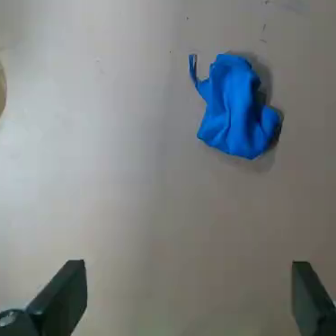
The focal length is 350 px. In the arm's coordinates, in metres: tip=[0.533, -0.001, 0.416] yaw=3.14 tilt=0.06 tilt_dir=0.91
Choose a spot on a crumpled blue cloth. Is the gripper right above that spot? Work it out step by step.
Crumpled blue cloth: pixel (236, 110)
Spot straight below the gripper: (214, 137)
Offset right in the picture ~ 0.032 m
Offset up in the picture ~ 0.043 m
Picture right, in the arm's axes = (cos(yaw), sin(yaw)) = (cos(3.14), sin(3.14)) = (-1.000, 0.002)
Picture up, in the arm's axes = (-sin(yaw), cos(yaw)) = (-0.002, -1.000)
Move = offset right * picture right + offset up * picture up = 0.032 * (-1.000, 0.002) + 0.043 * (-0.002, -1.000) = (-0.032, -0.043) m
New position = tip + move = (0.533, -0.001) + (-0.032, -0.043) = (0.501, -0.044) m
Length of the move = sqrt((-0.032)**2 + (-0.043)**2) = 0.054 m
Lined up (within 0.02 m)? 0.054 >= 0.02, so no
